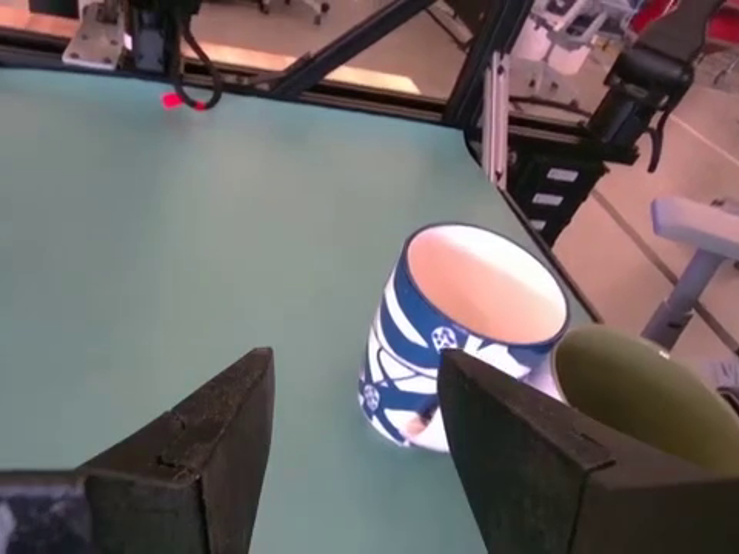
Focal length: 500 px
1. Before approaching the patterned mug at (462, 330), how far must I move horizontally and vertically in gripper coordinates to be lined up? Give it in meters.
Move the gripper 0.053 meters right and 0.036 meters down.
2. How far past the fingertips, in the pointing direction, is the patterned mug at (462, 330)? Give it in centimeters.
It's 9.5 centimeters.
